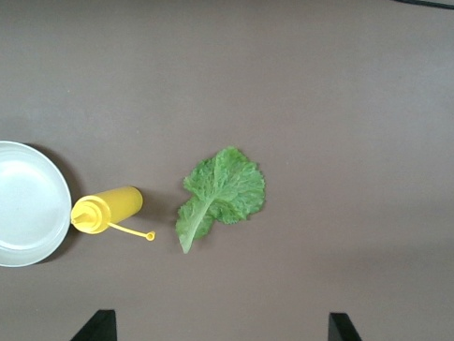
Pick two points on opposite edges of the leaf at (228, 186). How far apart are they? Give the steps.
Physical size: about 14.3 cm
Edges: (178, 215), (258, 170)
Size in the image = sqrt((258 - 178)^2 + (215 - 170)^2) = 92 px
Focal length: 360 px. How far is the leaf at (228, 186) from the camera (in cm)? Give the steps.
Depth = focal length * physical size / size in the image = 360 * 14.3 / 92 = 56.0 cm
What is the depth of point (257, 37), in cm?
54.9
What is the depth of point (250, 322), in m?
0.602
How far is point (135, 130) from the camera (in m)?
0.567
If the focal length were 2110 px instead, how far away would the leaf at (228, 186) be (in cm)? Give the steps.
Depth = focal length * physical size / size in the image = 2110 * 14.3 / 92 = 328.0 cm
